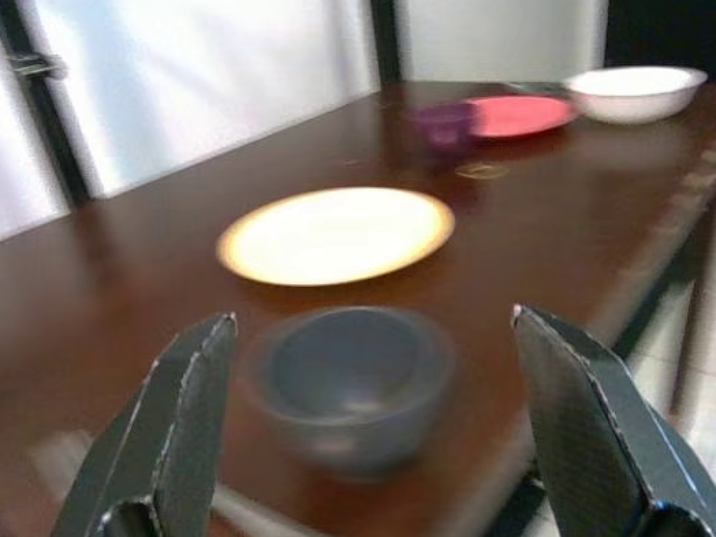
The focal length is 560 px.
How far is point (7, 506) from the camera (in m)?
0.31
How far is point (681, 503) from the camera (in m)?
0.07
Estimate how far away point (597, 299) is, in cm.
38.7
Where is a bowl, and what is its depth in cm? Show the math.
Position in the image: (349, 380)
Endpoints: (266, 343), (434, 419)
Span in the image = √((434 − 266)² + (419 − 343)²) = 184 px
Real span ≈ 9.4 cm
Distance = focal length × real span ÷ span in the image = 560 × 9.4 ÷ 184 = 28.6 cm
